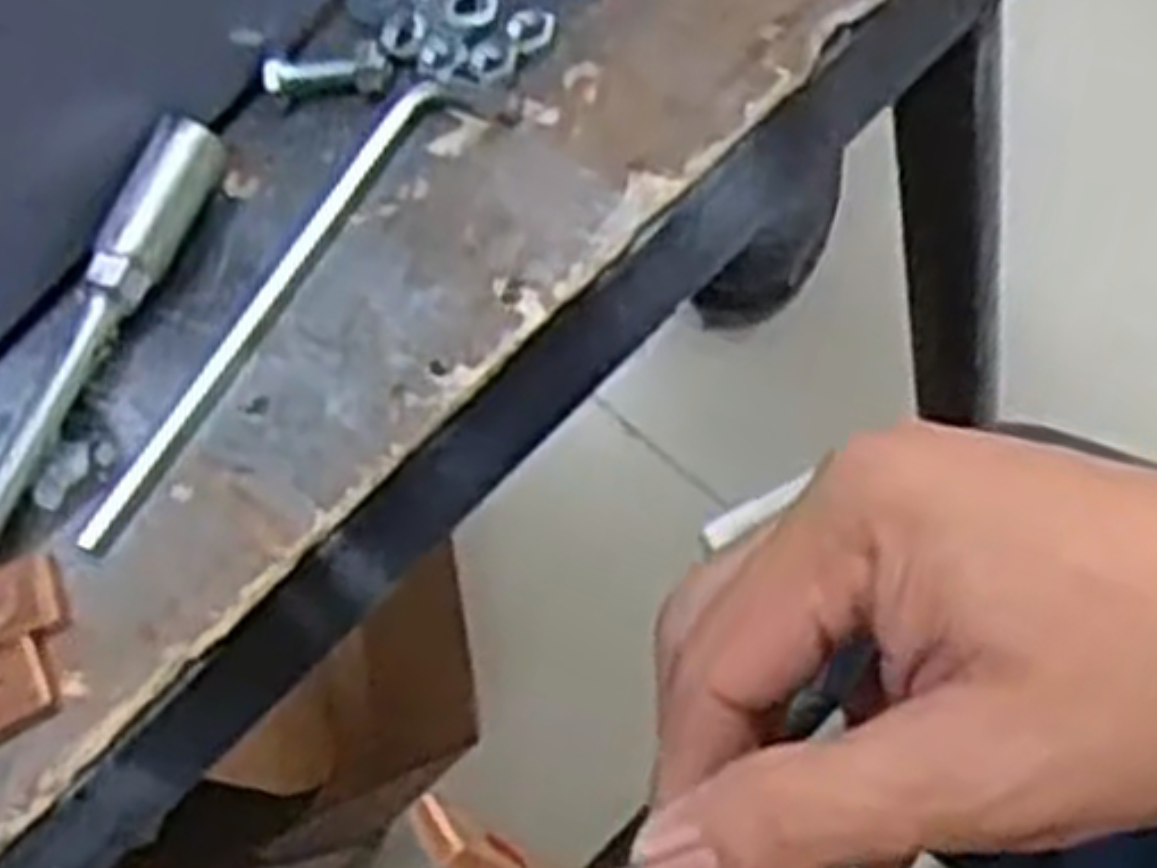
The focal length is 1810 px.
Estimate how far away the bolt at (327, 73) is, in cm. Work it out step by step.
Edge pixels: (261, 81), (393, 72)
Physical size ≈ 3.3 cm
Size in pixels = √((393 − 261)² + (81 − 72)²) = 132 px
Depth = focal length × physical size / size in pixels = 1810 × 3.3 / 132 = 45.2 cm
